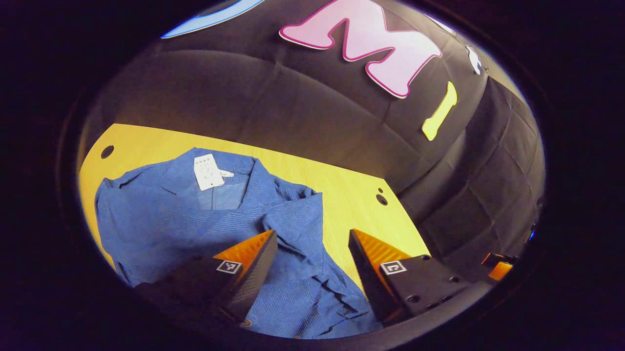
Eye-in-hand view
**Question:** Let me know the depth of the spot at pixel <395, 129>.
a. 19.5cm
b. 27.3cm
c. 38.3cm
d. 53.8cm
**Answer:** c.

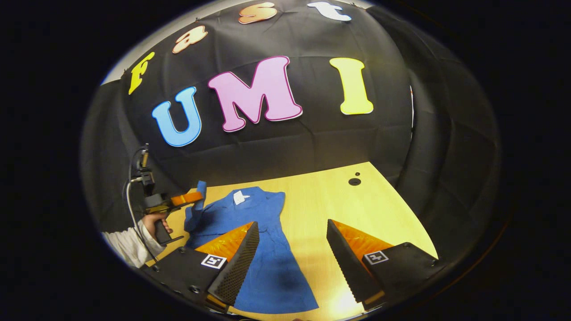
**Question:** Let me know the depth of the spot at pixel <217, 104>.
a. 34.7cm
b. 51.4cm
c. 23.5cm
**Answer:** b.

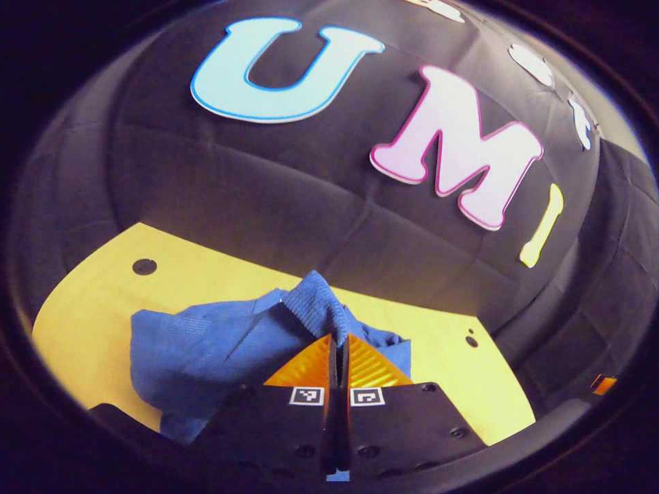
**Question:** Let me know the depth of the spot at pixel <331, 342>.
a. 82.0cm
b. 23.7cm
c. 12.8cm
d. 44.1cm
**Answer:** c.

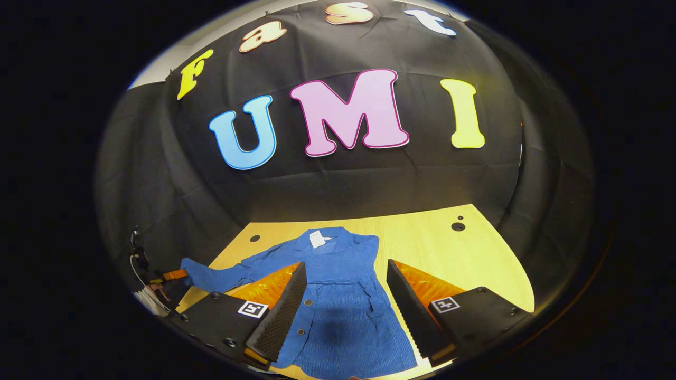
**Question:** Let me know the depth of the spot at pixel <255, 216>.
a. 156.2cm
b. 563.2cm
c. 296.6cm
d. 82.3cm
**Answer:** d.

